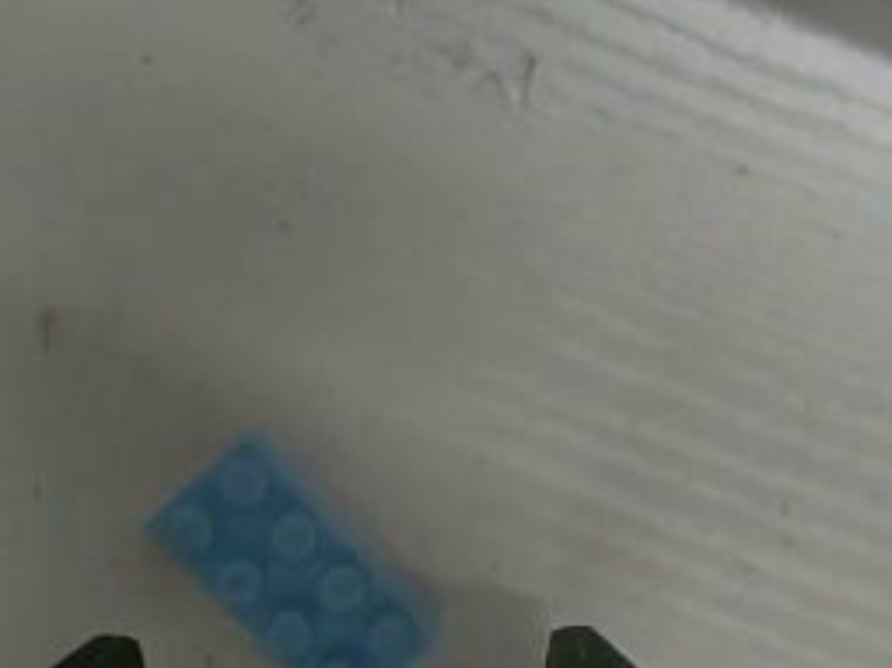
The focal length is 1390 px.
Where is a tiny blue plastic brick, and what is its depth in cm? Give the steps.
Pixel: (271, 557)
Edges: (246, 626), (344, 530)
Size in the image = √((344 - 246)² + (626 - 530)²) = 137 px
Real size ≈ 1.6 cm
Depth = focal length × real size / size in the image = 1390 × 1.6 / 137 = 16.2 cm
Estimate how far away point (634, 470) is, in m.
0.153
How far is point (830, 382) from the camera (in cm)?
15.0
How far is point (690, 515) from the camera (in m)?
0.154
